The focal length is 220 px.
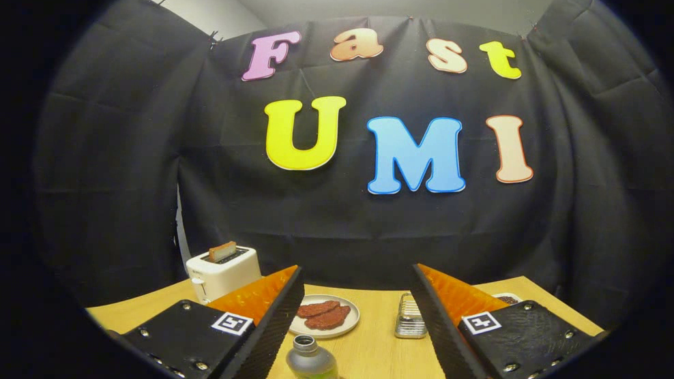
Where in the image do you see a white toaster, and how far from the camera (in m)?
(223, 271), 0.451 m

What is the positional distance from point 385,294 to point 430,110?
2.297 ft

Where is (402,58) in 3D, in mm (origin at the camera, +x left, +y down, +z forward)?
(-252, -601, 718)

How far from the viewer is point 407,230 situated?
0.696m

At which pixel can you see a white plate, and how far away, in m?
(338, 330), 0.387 m

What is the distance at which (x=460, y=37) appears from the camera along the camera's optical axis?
67.1cm

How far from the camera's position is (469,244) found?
651mm

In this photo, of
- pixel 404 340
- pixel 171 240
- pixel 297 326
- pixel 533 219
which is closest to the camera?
pixel 404 340

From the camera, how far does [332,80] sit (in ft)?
2.517

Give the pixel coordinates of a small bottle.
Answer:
[314,366]

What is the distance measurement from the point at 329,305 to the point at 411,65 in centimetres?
96.4

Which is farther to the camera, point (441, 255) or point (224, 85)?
point (224, 85)

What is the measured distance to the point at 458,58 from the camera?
67.3 cm

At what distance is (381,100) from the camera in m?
0.727

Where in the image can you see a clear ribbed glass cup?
(411, 317)

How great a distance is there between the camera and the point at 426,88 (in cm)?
69.7

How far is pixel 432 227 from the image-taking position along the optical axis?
2.233 feet

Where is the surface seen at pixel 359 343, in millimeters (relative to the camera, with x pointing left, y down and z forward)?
(-37, 364, 350)

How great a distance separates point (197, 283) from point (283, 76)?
90.4 centimetres

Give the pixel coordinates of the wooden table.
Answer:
(383, 363)

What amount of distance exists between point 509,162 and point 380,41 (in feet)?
2.522

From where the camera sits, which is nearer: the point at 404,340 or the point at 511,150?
the point at 404,340
